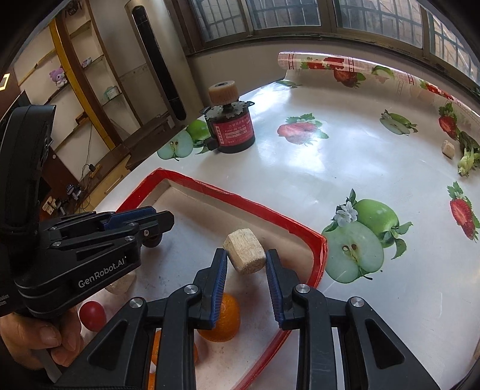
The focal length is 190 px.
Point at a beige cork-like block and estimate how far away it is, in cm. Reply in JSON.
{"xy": [244, 255], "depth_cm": 11.4}
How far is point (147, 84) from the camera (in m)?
1.41
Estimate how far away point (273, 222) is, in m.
0.14
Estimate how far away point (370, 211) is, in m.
0.15
